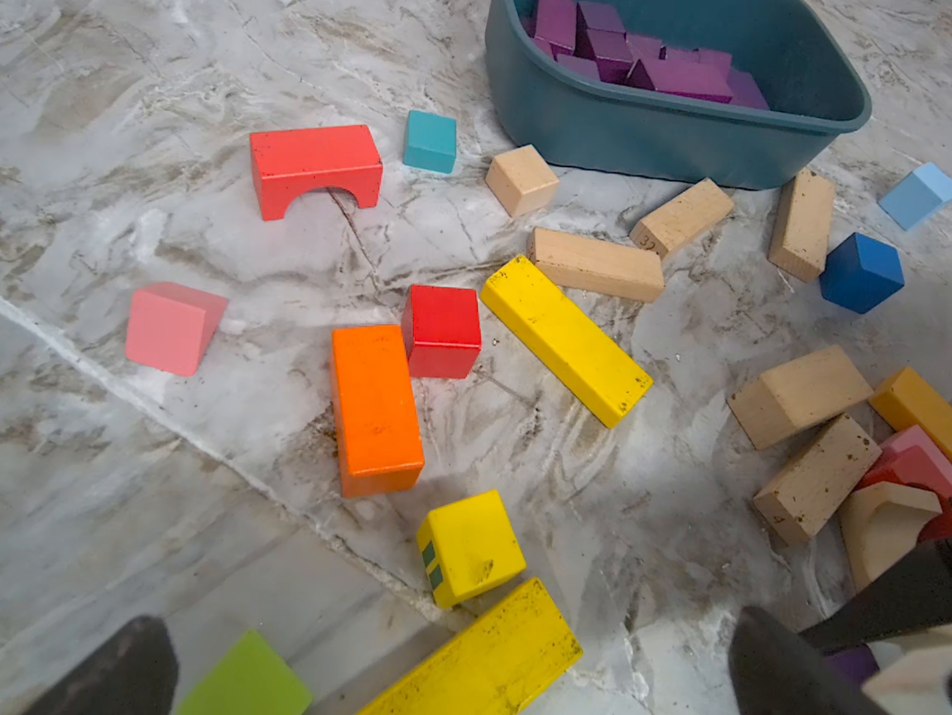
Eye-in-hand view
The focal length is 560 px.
Advising a photographer using on-camera flash on two matching objects: which risks being underexposed, the yellow bar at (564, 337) or the green block at (249, 700)?
the yellow bar

Suppose the red arch block at (305, 161) and the yellow bar trade spots. Would the red arch block at (305, 161) then be the one farther left in the image?
no

To centre the red arch block at (305, 161) in a zoomed-in view, which direction should the view window pan, left or right?
left

After a horizontal flip (left swapped with right), which half of the image would the green block at (249, 700) be in, right or left?
right

Reading the picture downward from its upper edge, which comes last, the green block at (249, 700) or the red arch block at (305, 161)?
the green block

If columns are counted from the image's right edge, is the green block at (249, 700)'s column number minus the yellow bar's positive or negative?
positive

